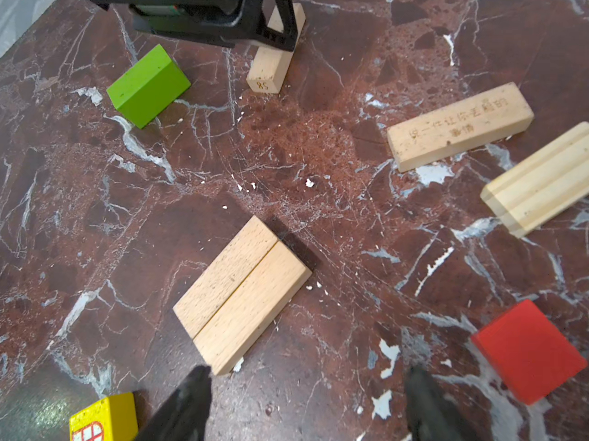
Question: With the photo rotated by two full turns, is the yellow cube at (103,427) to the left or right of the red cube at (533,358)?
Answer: left

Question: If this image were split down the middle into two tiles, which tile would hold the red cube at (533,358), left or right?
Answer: right

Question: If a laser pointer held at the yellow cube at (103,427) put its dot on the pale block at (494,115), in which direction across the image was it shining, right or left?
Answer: right

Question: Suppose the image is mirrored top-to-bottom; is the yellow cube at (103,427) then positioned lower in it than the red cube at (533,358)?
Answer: no

